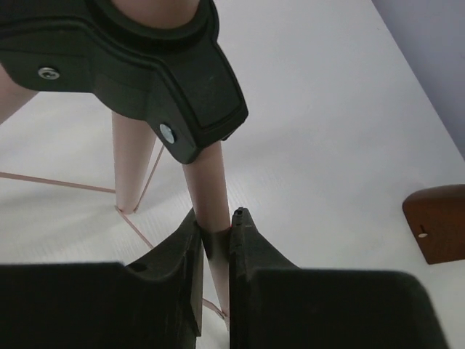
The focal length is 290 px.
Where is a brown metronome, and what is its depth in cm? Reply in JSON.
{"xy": [433, 210], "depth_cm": 42.3}
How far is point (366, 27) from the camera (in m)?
0.554
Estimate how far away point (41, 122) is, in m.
0.299
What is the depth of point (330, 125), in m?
0.447
